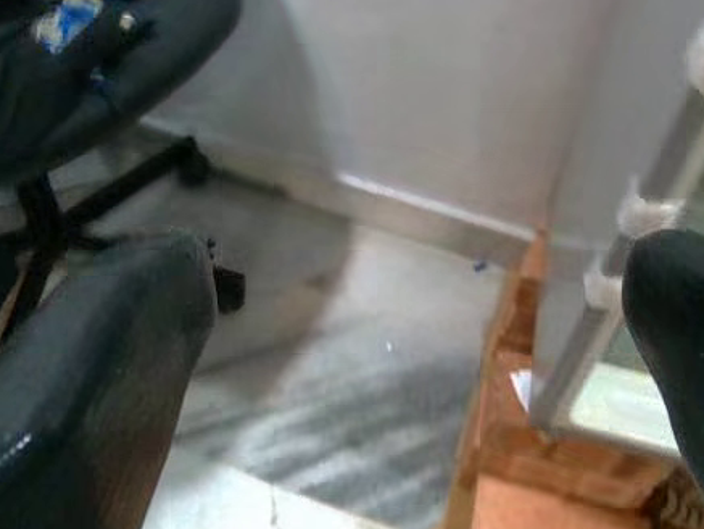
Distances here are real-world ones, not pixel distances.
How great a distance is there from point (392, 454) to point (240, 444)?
7.76 inches

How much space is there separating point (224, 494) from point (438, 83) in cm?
61.2

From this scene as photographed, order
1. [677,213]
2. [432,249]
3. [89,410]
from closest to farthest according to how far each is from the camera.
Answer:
[89,410]
[677,213]
[432,249]

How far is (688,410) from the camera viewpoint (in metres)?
0.08

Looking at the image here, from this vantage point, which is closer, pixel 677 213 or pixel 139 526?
pixel 139 526

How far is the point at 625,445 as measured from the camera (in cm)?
63.3

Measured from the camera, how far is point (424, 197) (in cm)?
106.0

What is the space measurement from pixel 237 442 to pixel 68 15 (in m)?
0.55

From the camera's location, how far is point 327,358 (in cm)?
95.2

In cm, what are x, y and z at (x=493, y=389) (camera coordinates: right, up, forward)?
(15.9, -14.0, 73.7)

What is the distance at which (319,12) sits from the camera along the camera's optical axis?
0.90 meters

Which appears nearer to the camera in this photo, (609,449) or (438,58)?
(609,449)

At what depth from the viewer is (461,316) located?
3.307 ft

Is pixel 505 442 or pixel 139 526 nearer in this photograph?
pixel 139 526

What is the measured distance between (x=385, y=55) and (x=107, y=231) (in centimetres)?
54.4

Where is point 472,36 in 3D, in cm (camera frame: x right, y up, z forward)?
(16.0, 30.4, 84.8)

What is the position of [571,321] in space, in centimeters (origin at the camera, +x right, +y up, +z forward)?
(18.6, -4.8, 55.1)

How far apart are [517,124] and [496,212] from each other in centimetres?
16.5

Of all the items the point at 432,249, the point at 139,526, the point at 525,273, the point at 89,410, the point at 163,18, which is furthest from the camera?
the point at 432,249

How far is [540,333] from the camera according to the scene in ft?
2.30

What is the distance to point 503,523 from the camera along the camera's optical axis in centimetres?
74.8

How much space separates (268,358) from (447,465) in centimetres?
28.8

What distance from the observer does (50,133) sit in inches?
23.18
